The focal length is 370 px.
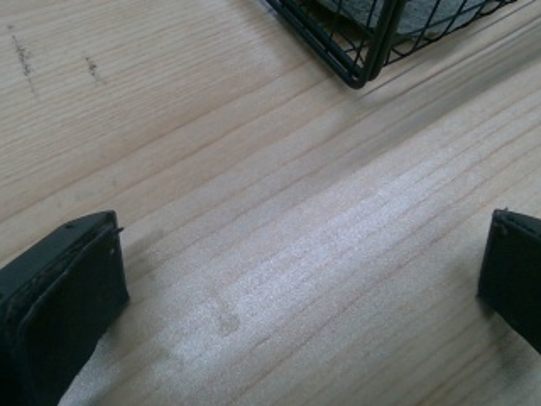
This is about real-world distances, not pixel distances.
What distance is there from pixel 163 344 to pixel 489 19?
0.164m

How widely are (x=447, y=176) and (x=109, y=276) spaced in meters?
0.098

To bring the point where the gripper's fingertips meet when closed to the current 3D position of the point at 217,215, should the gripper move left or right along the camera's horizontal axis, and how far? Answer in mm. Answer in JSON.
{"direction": "left", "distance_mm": 23}

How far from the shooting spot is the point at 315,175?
0.113 metres

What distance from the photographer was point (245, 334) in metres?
0.093

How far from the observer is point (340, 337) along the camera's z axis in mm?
92

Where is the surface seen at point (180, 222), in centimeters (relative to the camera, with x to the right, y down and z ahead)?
(-2.6, 0.6, 10.6)

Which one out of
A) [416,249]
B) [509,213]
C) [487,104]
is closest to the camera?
[509,213]

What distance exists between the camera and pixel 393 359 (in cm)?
9.0

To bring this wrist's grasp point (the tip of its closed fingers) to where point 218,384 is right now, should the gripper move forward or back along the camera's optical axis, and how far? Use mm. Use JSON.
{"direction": "back", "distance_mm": 26}

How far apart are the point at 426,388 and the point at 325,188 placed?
0.189 ft

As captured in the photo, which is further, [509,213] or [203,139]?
[203,139]

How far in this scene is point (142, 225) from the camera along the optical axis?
0.105 metres

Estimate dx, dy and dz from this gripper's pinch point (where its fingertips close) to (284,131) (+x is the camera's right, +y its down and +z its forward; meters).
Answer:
(-0.002, -0.031, 0.007)

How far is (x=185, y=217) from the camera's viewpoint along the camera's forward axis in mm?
107

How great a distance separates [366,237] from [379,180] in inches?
0.78

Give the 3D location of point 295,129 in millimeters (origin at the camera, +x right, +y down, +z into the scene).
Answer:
(8, -24, 121)

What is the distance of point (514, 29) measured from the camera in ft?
0.465

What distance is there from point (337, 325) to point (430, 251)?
0.034 m

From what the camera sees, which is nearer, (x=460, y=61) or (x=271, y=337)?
(x=271, y=337)

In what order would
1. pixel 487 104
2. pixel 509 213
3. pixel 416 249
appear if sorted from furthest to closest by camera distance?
pixel 487 104
pixel 416 249
pixel 509 213

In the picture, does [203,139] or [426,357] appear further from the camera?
[203,139]

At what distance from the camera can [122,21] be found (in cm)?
14.3

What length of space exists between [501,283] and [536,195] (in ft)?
0.152

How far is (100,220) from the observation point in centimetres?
7.6

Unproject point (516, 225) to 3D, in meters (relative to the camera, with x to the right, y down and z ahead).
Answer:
(0.050, 0.005, 0.075)

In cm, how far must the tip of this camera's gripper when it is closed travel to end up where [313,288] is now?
2.2
